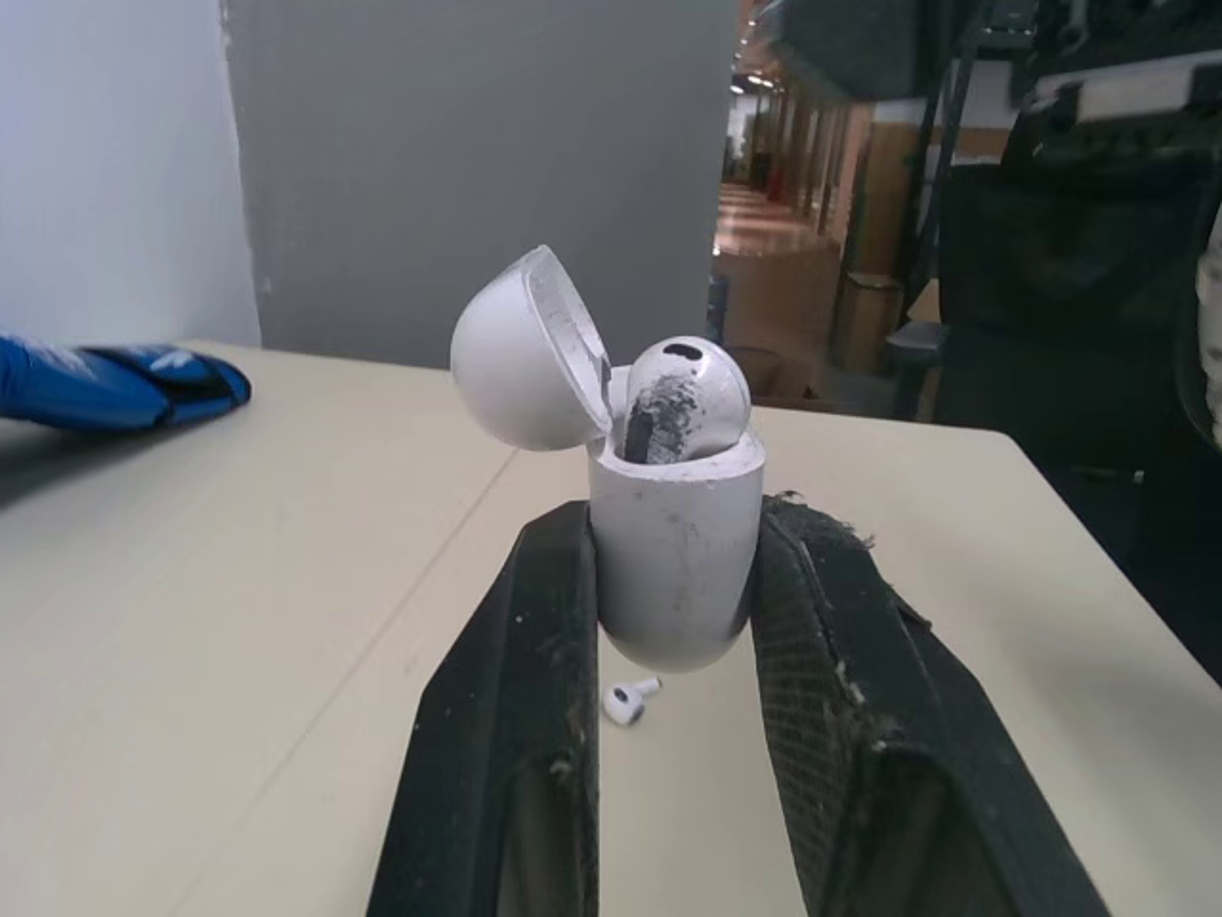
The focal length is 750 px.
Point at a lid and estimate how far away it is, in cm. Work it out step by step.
Location: (527, 354)
Opposite edges: (489, 283), (570, 445)
Size in the image = √((570 - 489)² + (445 - 283)²) = 181 px
True size ≈ 2.0 cm
Distance from the camera = focal length × true size / size in the image = 750 × 2.0 / 181 = 8.3 cm
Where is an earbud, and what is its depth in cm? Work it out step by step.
Location: (690, 396)
Opposite edges: (627, 400), (749, 400)
Size in the image = 749 - 627 = 122 px
True size ≈ 1.4 cm
Distance from the camera = focal length × true size / size in the image = 750 × 1.4 / 122 = 8.6 cm
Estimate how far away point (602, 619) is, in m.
0.09
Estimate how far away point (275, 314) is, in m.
0.81
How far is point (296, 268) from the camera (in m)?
0.80
